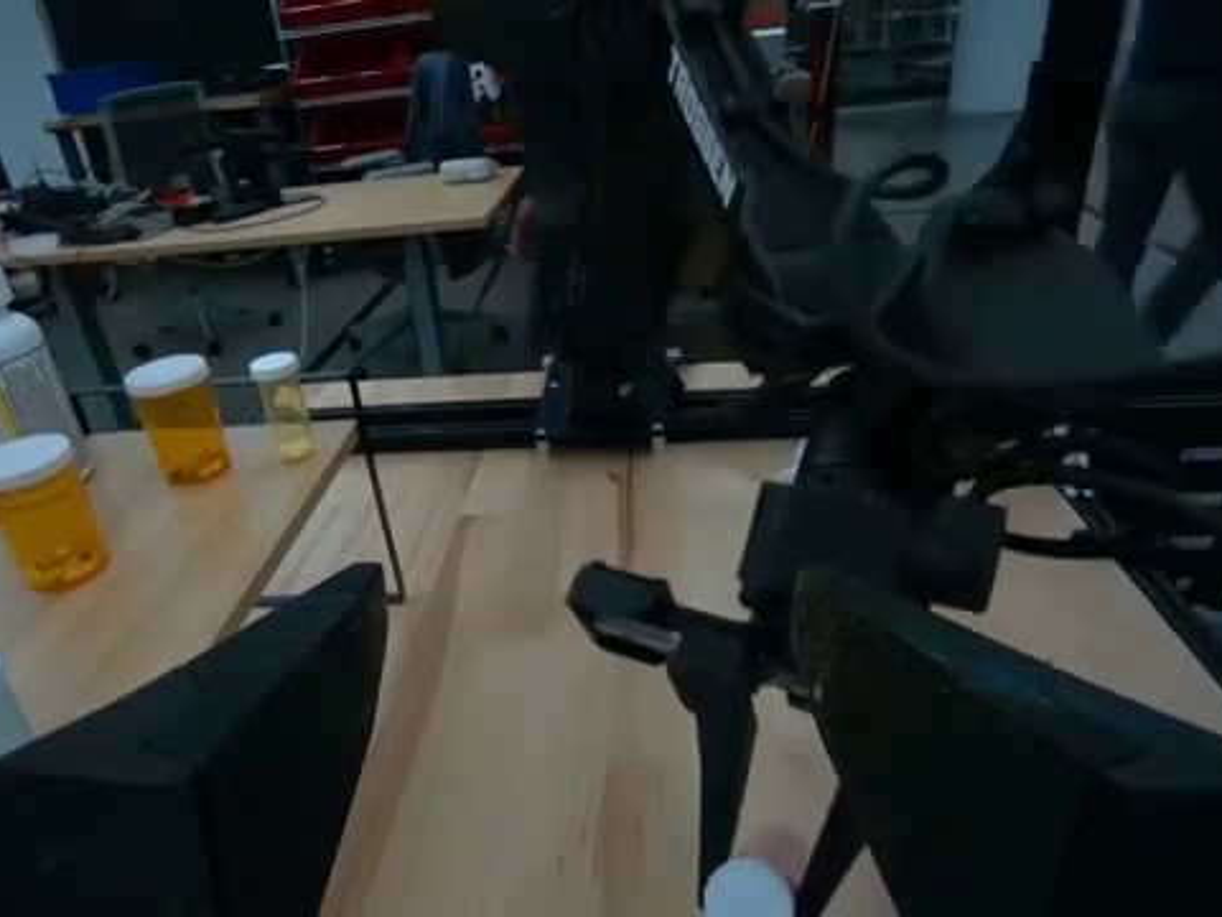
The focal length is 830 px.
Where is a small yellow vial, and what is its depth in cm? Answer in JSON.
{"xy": [24, 480], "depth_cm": 37.2}
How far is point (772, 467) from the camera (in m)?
0.73
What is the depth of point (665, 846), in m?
0.41
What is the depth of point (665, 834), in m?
0.42
